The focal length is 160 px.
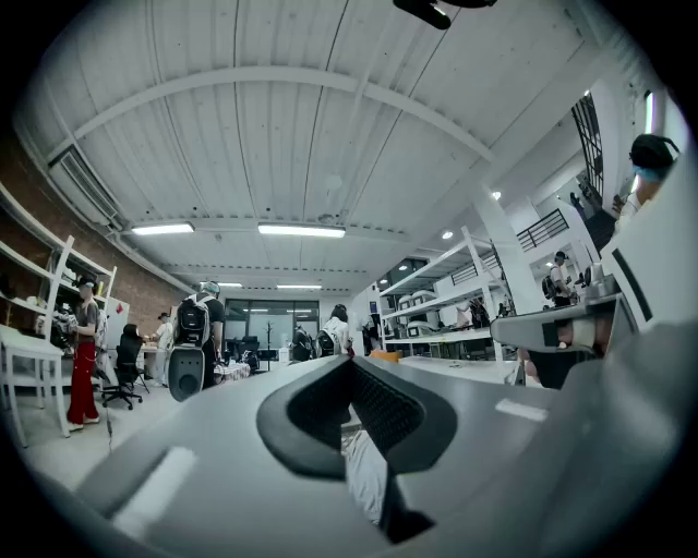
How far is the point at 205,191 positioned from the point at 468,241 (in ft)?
10.668

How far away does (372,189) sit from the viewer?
2.086 meters

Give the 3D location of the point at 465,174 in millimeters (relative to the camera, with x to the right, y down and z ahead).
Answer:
(1636, -1380, 1771)

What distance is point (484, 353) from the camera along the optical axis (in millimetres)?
1696

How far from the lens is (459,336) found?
1387mm

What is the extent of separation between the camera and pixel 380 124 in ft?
4.177

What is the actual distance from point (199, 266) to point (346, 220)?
4.229 m

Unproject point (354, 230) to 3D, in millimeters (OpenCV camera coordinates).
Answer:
(145, -778, 2831)

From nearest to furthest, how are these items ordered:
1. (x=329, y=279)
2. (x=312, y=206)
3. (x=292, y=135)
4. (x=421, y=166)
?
1. (x=292, y=135)
2. (x=421, y=166)
3. (x=312, y=206)
4. (x=329, y=279)

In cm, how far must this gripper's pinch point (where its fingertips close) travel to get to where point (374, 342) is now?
613.8

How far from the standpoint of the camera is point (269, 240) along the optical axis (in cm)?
297.3

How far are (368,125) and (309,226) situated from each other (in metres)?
1.419

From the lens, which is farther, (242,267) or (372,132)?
(242,267)

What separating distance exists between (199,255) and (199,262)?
0.401 metres

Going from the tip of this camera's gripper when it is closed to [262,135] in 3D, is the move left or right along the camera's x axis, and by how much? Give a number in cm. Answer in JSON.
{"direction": "left", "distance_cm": 86.6}

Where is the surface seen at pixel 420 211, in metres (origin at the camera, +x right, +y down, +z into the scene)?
(1.242, -1.057, 2.534)

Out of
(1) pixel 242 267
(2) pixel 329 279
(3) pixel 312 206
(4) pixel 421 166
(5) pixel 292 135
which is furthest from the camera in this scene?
(2) pixel 329 279

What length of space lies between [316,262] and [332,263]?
0.388m

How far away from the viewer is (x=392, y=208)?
96.91 inches

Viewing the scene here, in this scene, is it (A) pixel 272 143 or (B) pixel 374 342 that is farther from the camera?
(B) pixel 374 342

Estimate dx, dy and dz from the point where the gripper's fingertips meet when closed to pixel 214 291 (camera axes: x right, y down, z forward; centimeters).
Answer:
(-145.3, 13.4, 139.4)

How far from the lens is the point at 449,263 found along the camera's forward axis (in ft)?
6.054

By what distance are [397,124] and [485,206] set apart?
1394mm

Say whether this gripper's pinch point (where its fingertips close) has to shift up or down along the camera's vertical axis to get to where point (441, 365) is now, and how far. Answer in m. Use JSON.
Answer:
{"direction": "down", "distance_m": 1.126}

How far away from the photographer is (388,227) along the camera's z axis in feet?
9.550

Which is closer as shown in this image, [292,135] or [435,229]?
[292,135]

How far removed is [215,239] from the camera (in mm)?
2700
